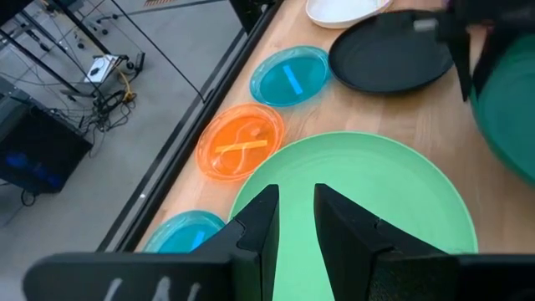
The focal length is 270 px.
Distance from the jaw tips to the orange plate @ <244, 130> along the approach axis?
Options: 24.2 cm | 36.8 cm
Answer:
36.8 cm
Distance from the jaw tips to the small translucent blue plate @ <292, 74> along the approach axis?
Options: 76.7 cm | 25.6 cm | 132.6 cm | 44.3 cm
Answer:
44.3 cm
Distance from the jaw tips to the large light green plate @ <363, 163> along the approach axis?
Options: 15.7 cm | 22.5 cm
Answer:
22.5 cm
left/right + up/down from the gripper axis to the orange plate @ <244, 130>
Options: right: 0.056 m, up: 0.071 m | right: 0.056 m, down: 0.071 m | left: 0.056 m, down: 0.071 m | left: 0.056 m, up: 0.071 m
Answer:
left: 0.056 m, down: 0.071 m
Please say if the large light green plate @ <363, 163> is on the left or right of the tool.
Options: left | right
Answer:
right
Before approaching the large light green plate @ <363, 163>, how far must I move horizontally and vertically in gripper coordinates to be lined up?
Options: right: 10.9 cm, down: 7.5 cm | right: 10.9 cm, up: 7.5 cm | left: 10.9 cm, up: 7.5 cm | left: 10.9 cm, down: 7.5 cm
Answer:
right: 10.9 cm, down: 7.5 cm
